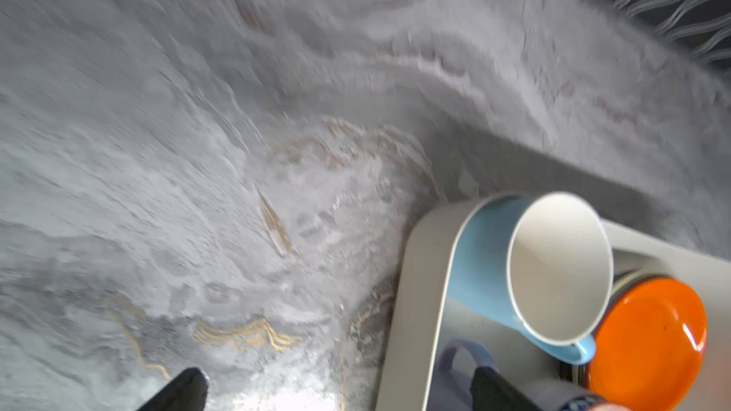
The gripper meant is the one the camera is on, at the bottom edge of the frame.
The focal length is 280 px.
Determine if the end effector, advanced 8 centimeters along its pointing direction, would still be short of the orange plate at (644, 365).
yep
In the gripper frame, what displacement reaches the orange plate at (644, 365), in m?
0.34 meters right, 0.18 meters down, 0.15 meters forward
